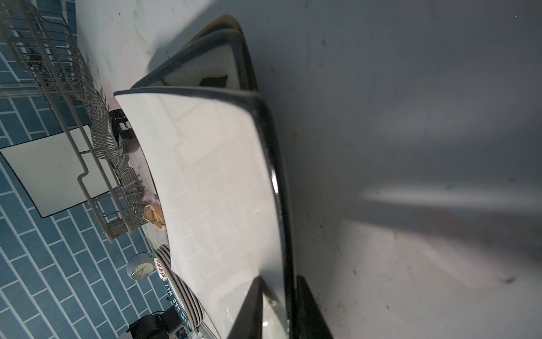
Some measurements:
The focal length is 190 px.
Of the spot at pixel column 475, row 231 and the spot at pixel column 356, row 201, the camera is farther from the spot at pixel column 356, row 201.
The estimated depth of the spot at pixel column 422, row 176 from the camera is 0.075 meters.
The distance between the camera and the spot at pixel column 111, row 270 comes out to 0.750 meters.
The spot at pixel column 422, row 176 and the spot at pixel column 475, row 231 are 0.025 meters apart.
The vector from the spot at pixel column 107, row 23 to the spot at pixel column 331, row 132 has a length of 0.359 meters.
Of the spot at pixel column 107, row 23 and the spot at pixel column 331, row 132, the more distant from the viewpoint is the spot at pixel column 107, row 23.
